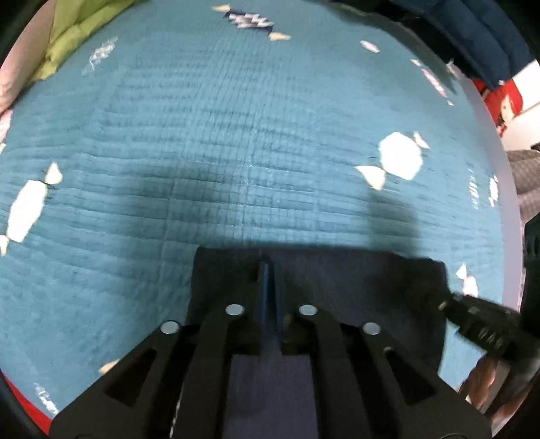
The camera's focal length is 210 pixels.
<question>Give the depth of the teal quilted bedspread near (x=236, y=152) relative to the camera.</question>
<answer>The teal quilted bedspread near (x=236, y=152) is at a depth of 0.185 metres.</answer>
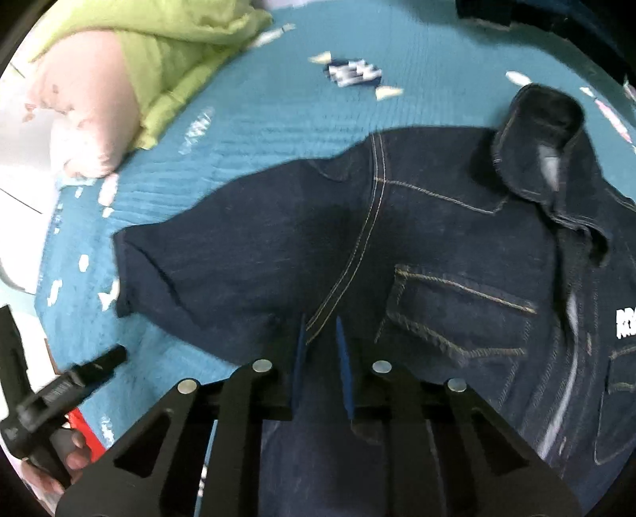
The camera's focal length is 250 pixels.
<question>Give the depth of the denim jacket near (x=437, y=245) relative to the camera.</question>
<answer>The denim jacket near (x=437, y=245) is at a depth of 0.176 metres.</answer>
